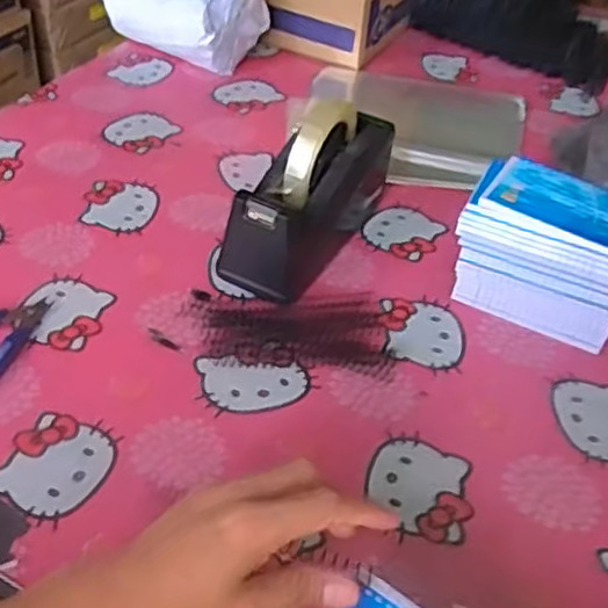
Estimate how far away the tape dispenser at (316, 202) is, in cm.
69.9
